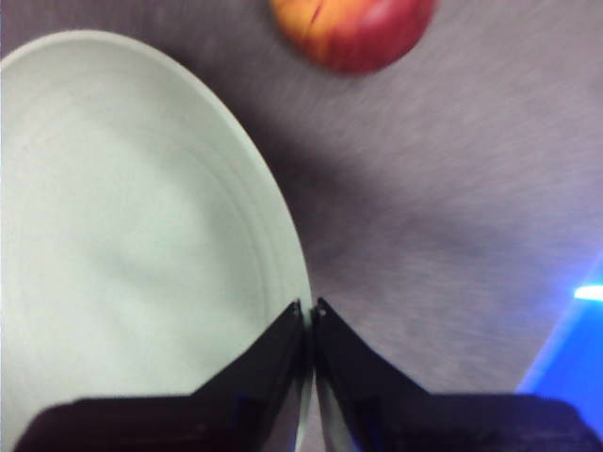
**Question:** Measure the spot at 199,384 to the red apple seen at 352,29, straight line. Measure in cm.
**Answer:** 15.6 cm

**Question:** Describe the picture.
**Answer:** A dark gripper is at the edge of a pale green dish on a grey surface, with a red and yellow fruit at the top and a shiny blue object at the lower right.

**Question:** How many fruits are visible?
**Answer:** Just one.

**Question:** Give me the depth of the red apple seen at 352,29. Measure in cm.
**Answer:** 16.7 cm

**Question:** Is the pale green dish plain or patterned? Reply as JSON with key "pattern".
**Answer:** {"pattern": "plain"}

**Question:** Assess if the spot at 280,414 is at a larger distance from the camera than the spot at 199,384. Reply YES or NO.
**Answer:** NO

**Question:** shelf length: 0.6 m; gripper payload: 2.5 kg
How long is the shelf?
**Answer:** The shelf is 0.6 m long.

